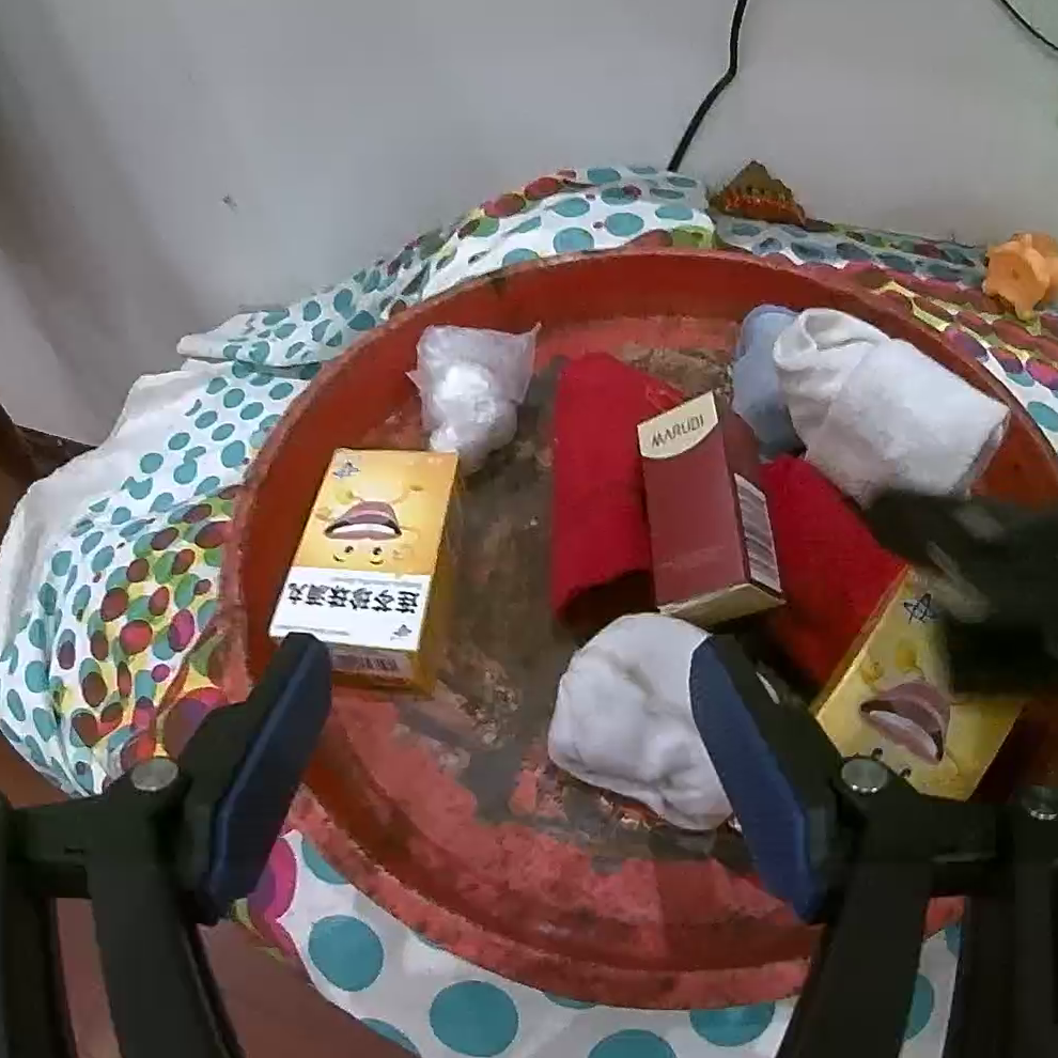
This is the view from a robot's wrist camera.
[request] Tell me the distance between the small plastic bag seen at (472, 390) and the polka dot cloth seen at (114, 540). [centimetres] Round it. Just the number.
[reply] 32
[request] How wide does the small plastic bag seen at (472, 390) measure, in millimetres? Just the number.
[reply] 43
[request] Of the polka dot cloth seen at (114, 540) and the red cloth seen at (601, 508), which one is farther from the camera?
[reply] polka dot cloth
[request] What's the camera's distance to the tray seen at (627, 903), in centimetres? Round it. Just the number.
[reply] 15
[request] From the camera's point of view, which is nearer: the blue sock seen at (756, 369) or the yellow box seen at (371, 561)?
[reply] yellow box
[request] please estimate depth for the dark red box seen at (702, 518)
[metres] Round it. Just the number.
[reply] 0.18
